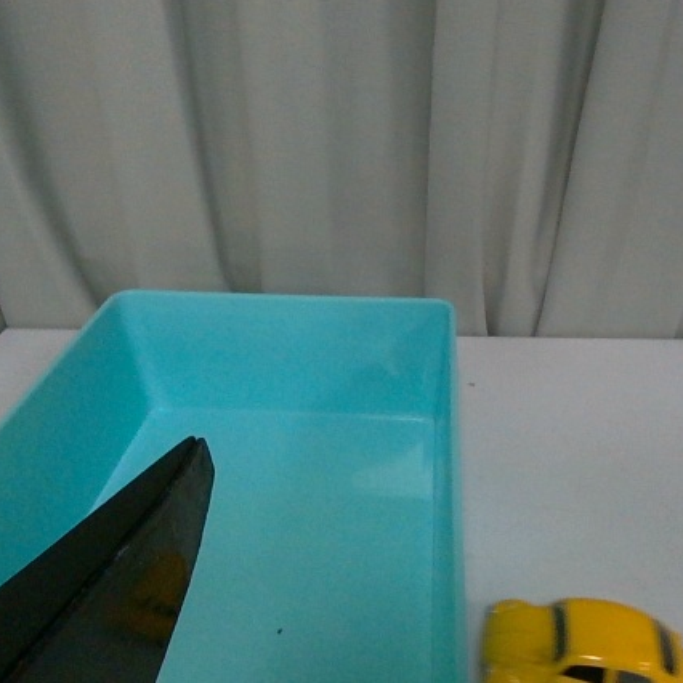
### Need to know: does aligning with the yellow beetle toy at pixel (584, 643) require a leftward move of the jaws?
No

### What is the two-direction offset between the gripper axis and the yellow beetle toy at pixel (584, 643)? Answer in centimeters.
7.6 cm to the right and 21.5 cm down

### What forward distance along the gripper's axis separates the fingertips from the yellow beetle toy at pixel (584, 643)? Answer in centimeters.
10.1 cm

